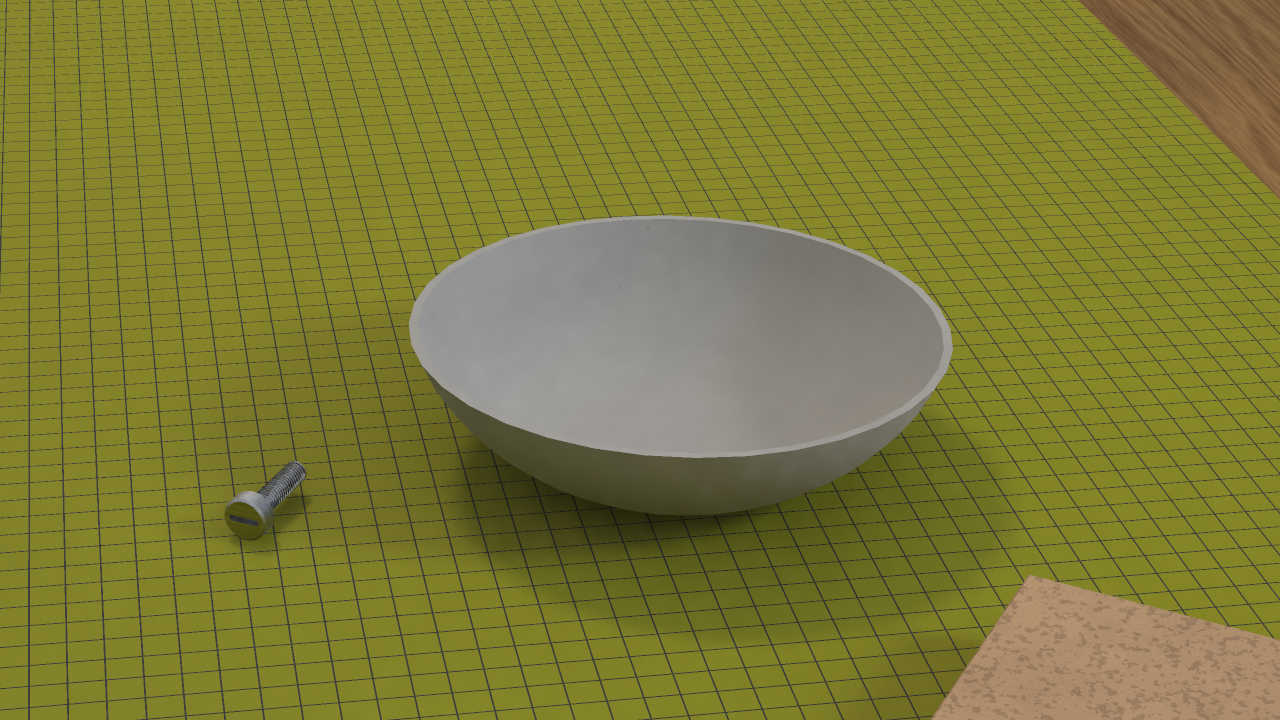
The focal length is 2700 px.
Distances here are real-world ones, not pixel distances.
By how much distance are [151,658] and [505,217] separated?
343mm

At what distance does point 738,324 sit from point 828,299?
35 mm

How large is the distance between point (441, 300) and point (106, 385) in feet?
0.421

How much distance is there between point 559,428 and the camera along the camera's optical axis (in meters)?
0.934

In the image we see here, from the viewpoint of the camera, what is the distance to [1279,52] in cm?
379.9

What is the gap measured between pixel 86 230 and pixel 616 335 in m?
0.240

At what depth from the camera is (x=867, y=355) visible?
947 millimetres

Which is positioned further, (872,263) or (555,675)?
(872,263)

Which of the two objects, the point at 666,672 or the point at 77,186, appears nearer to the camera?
the point at 666,672

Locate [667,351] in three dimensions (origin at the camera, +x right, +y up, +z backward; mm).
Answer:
(10, 3, -977)

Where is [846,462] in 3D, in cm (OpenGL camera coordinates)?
(6.6, -3.3, -85.8)

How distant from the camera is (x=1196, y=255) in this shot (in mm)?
1090

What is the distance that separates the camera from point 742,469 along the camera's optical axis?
835 mm

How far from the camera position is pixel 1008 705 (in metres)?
0.752

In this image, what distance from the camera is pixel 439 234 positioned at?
108.6 cm

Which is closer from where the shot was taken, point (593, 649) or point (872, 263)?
point (593, 649)

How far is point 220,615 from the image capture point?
82.9cm
